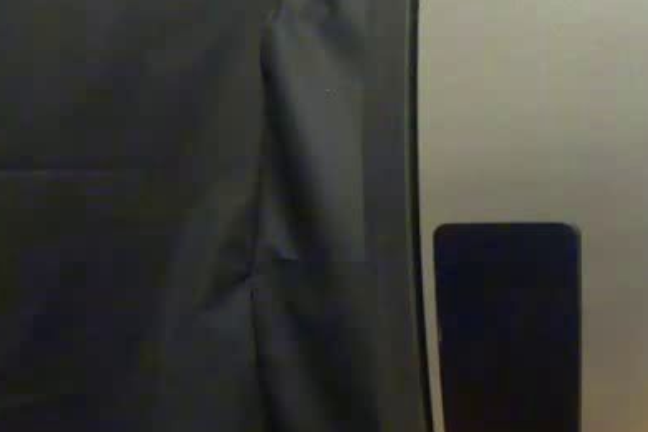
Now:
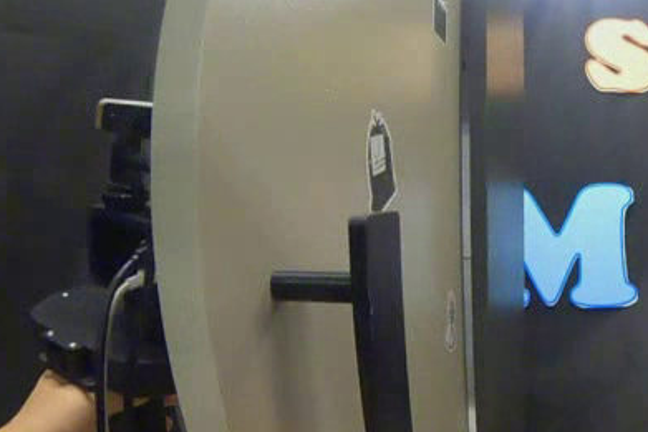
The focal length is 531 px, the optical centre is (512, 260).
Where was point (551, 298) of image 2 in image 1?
out of view
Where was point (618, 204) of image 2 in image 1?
out of view
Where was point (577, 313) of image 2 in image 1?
out of view
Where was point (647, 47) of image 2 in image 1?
out of view
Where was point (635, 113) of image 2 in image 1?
out of view
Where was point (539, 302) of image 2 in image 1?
out of view
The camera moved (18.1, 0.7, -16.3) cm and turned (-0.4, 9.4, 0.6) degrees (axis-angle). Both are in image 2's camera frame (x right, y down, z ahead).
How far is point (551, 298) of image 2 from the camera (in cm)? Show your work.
In image 1: out of view, so can't triangulate
Depth by eye ≈ 112.0 cm
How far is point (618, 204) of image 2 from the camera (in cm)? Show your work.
In image 1: out of view, so can't triangulate
Depth by eye ≈ 114.3 cm
